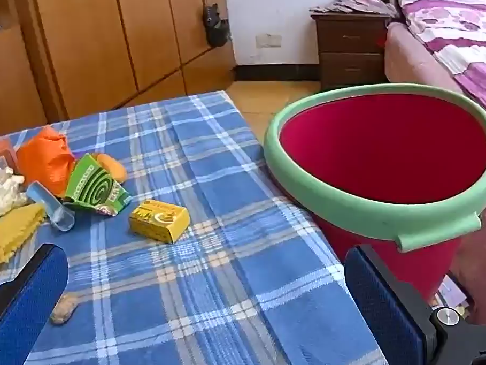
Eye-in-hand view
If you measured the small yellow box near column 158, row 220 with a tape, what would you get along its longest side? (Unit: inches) 1.8in
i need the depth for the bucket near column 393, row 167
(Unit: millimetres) 408mm
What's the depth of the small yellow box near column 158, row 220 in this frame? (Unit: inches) 9.6in
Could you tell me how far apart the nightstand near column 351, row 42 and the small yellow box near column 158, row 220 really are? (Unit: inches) 70.7in
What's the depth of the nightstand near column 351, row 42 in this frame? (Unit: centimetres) 168.0cm
